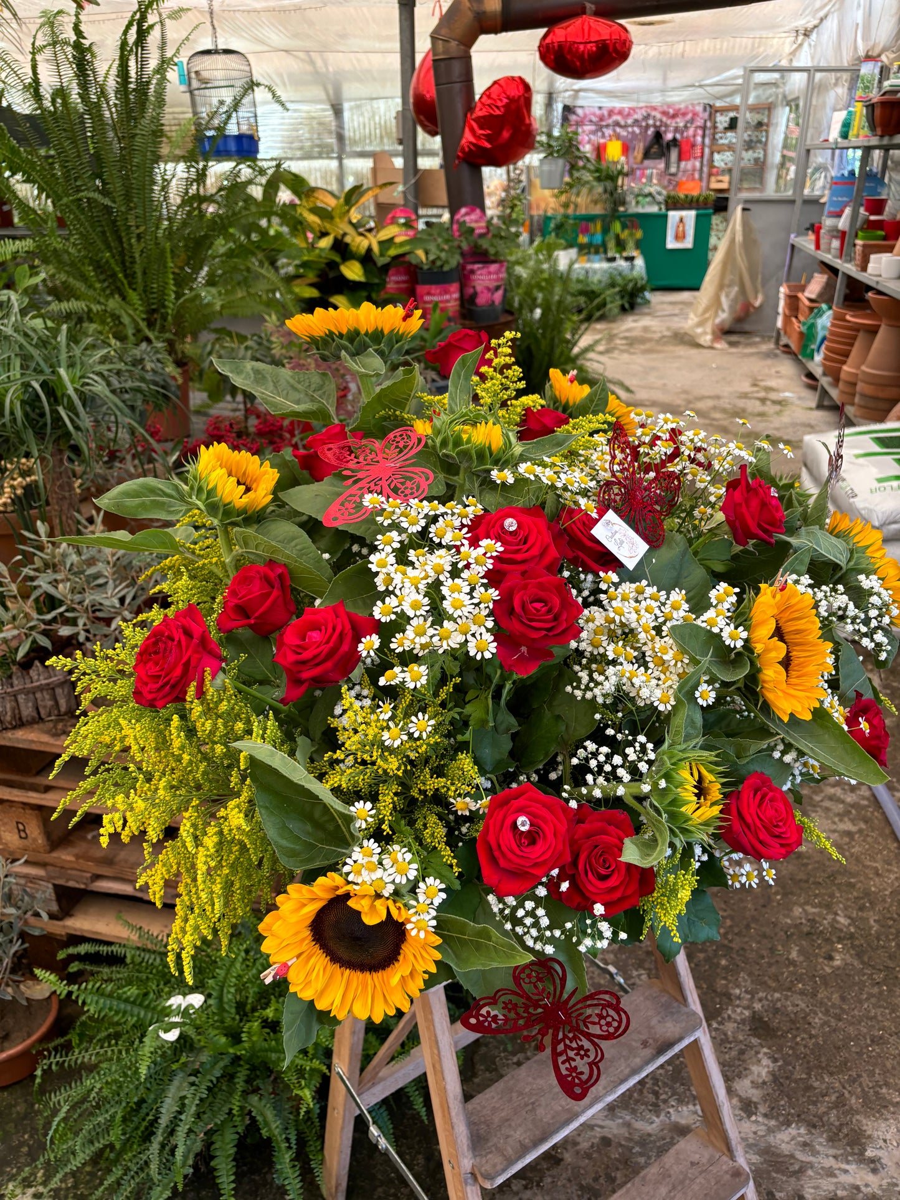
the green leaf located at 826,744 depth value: 89cm
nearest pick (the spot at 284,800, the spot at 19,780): the spot at 284,800
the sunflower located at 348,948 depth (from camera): 83cm
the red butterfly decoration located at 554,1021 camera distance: 90cm
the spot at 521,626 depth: 83cm
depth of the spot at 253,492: 94cm
